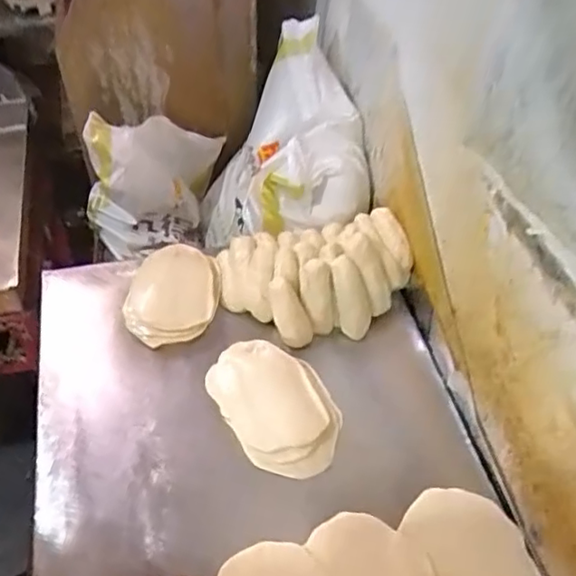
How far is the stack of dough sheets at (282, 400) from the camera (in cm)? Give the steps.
Edge pixels: (236, 342), (318, 474)
Physical size ≈ 22.2 cm
Apparent size = √((318 - 236)² + (474 - 342)²) = 155 px
Focal length ≈ 600 px
Distance = focal length · physical size / apparent size = 600 · 22.2 / 155 = 85.9 cm
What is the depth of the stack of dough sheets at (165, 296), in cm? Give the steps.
Edge pixels: (170, 244), (170, 345)
Physical size ≈ 16.4 cm
Apparent size = 345 - 244 = 101 px
Distance = focal length · physical size / apparent size = 600 · 16.4 / 101 = 97.4 cm
